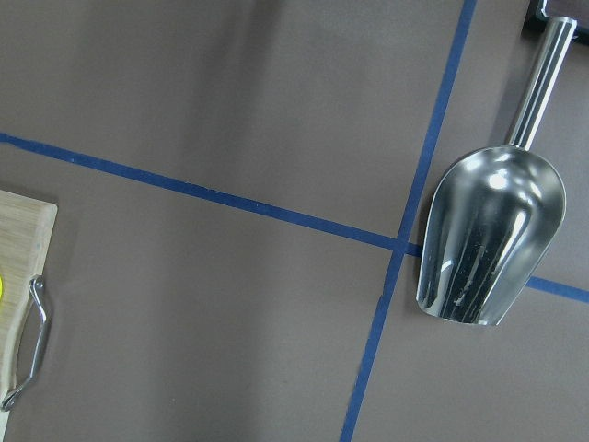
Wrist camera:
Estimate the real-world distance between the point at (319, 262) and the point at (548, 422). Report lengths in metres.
It's about 0.238 m.
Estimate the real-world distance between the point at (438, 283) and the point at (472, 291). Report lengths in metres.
It's about 0.027 m.
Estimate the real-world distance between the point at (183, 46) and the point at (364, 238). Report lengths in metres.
It's about 0.222 m.
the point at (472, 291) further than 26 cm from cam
Yes.
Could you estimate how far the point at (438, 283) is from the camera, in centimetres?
Somewhere near 34.6 cm.
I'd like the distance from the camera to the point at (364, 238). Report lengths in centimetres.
Depth: 36.0 cm.
